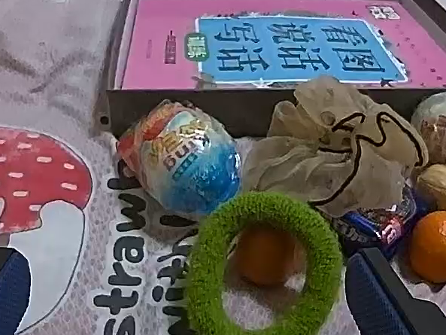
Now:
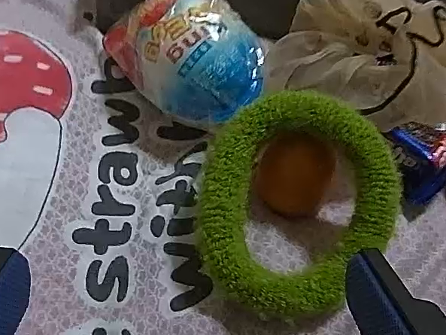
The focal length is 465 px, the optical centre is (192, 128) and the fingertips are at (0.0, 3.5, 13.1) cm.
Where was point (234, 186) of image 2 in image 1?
[212, 265]
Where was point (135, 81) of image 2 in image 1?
[141, 181]
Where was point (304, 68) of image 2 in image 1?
[273, 169]
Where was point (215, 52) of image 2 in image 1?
[200, 161]
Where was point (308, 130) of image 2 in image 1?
[269, 222]
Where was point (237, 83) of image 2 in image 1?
[218, 185]
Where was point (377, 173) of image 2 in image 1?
[320, 253]
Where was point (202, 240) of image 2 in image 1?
[189, 304]
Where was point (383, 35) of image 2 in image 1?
[342, 135]
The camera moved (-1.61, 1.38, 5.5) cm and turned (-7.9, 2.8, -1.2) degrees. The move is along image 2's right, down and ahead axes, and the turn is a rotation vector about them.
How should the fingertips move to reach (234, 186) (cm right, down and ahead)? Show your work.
Same point in image 1: (212, 265)
Lens distortion: small
Corrected for the turn = (212, 265) rotated by (7.9, -2.8, 1.2) degrees = (187, 198)
Parallax in x = 187 - 234 = -47 px
Pixels from centre = 187 - 192 = -5 px
Depth = (focal length * move right - pixels from centre * move ahead) / parallax = (465 * (-1.61) - (-5) * 5.5) / (-47) = (-748.65 - (-27.5)) / (-47) = -721.15 / (-47) = 15.3 cm
Right of the camera = (x - centre x) * depth / focal length = (234 - 192) * 15.3 / 465 = 1.4 cm
Down from the camera = (y - centre y) * depth / focal length = (186 - 128) * 15.3 / 465 = 1.9 cm
Offset = (right, down, depth) - fingertips = (1.4, 1.9, 15.3) - (0.0, 3.5, 13.1) = (1.4, -1.6, 2.2) cm
Between the fingers? no
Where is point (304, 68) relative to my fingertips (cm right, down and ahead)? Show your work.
Same point in image 1: (273, 169)
Lens distortion: small
Corrected for the turn = (273, 169) rotated by (7.9, -2.8, 1.2) degrees = (249, 106)
Parallax in x = 249 - 304 = -55 px
Pixels from centre = 249 - 192 = 57 px
Depth = (focal length * move right - pixels from centre * move ahead) / parallax = (465 * (-1.61) - 57 * 5.5) / (-55) = (-748.65 - 313.5) / (-55) = -1062.15 / (-55) = 19.3 cm
Right of the camera ~ 4.8 cm
Down from the camera ~ -2.5 cm
Offset = (right, down, depth) - fingertips = (4.8, -2.5, 19.3) - (0.0, 3.5, 13.1) = (4.8, -6.0, 6.2) cm
Between the fingers? no
